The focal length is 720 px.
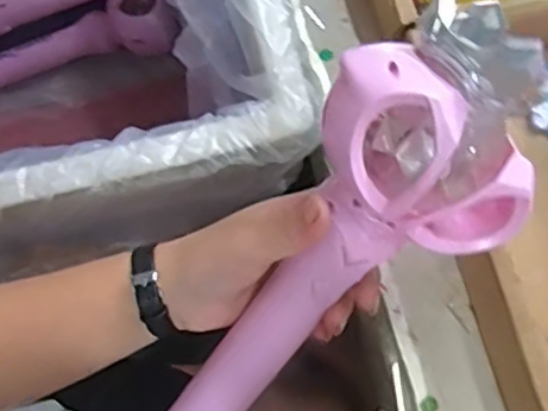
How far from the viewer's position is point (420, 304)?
17.31 inches

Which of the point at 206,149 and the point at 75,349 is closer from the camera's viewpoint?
the point at 75,349

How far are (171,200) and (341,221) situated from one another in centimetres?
15.6

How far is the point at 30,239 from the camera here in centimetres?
48.6

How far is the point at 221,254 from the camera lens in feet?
1.20

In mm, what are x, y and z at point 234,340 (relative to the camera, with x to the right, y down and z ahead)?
(-22, 76, 407)

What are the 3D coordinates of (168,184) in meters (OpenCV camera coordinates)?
(-0.065, -0.013, 0.450)

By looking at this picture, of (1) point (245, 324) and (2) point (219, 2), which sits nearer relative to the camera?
(1) point (245, 324)

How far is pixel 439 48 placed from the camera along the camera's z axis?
322 mm

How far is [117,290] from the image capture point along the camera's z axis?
39.3cm

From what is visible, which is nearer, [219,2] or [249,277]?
[249,277]

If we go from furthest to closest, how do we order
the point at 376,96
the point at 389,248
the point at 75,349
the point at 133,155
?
the point at 133,155
the point at 75,349
the point at 389,248
the point at 376,96

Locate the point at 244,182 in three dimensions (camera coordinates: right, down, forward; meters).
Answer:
(-0.019, -0.015, 0.474)

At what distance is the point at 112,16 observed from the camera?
859 mm

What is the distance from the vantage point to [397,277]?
44.2cm

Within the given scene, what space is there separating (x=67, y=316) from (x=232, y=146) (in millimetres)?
139

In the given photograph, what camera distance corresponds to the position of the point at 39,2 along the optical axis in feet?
2.78

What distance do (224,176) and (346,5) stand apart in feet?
0.50

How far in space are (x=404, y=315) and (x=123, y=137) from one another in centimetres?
20.5

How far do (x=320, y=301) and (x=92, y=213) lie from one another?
6.74 inches

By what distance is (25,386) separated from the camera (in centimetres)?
40.0

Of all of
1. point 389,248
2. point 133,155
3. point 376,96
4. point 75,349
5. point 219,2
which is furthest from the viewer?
point 219,2

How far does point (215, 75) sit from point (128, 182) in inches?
4.91
